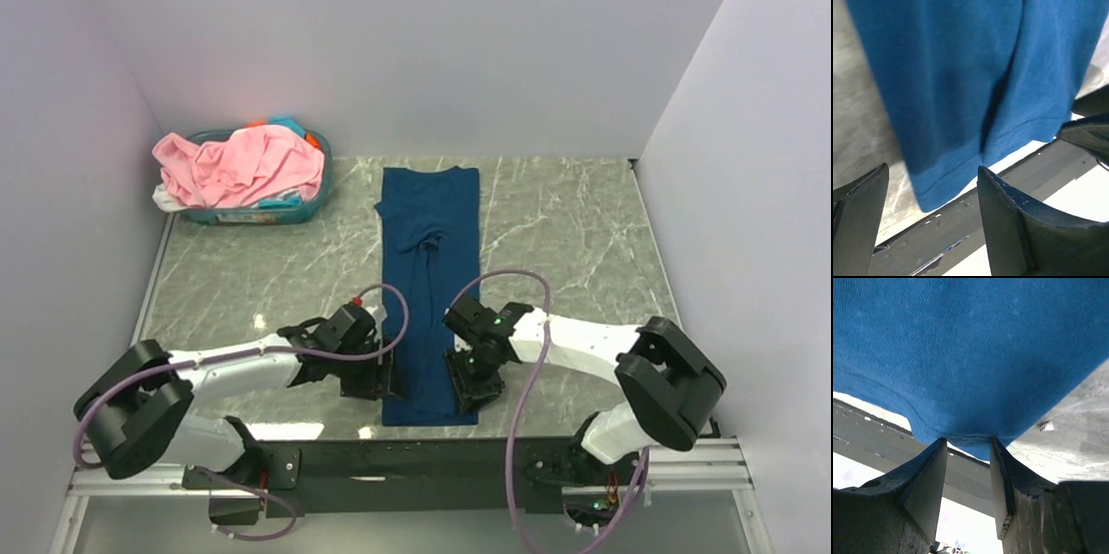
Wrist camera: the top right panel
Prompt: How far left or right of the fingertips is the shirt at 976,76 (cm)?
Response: Around 2.8 cm right.

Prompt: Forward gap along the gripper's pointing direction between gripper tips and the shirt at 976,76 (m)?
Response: 0.044 m ahead.

